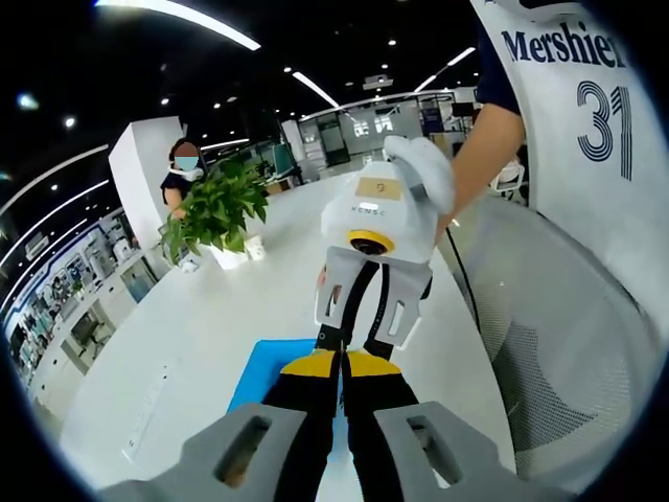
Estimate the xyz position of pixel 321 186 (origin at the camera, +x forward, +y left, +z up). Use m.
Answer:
(1.475, 0.117, 0.449)

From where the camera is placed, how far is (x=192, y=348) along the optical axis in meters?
0.377

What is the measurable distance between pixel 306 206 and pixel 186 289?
70.6 centimetres

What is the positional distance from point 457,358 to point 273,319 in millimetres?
339

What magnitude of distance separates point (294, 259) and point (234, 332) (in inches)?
10.88

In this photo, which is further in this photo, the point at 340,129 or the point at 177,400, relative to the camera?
the point at 340,129

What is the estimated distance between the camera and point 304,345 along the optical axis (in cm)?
28.1

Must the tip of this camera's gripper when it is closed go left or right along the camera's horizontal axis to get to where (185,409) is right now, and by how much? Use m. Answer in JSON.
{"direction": "left", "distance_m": 0.270}

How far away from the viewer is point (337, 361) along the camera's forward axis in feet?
0.347

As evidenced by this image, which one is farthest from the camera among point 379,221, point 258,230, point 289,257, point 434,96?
point 434,96

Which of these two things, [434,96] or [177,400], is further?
[434,96]

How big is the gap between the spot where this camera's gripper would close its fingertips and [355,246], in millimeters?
64

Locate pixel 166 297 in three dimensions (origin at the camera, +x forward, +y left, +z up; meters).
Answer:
(0.643, 0.660, -0.177)

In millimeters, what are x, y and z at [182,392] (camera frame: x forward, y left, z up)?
(270, 293, -265)

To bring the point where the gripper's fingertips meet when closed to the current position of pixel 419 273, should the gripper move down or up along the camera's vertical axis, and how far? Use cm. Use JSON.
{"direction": "up", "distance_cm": 4.2}

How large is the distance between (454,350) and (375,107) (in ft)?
18.588

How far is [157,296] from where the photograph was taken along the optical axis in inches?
26.76

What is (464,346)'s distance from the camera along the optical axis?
0.248 m

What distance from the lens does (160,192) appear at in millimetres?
2210

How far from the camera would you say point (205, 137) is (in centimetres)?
375.7

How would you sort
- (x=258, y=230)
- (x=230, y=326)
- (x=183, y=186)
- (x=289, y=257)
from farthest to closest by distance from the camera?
(x=183, y=186)
(x=258, y=230)
(x=289, y=257)
(x=230, y=326)

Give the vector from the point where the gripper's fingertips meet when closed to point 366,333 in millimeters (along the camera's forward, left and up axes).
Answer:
(213, -41, -70)

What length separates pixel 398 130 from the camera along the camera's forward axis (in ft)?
15.530

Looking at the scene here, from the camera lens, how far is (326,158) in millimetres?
5107

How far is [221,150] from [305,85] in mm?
2289

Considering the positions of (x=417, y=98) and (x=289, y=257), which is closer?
(x=289, y=257)

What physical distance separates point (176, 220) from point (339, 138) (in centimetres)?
512.5
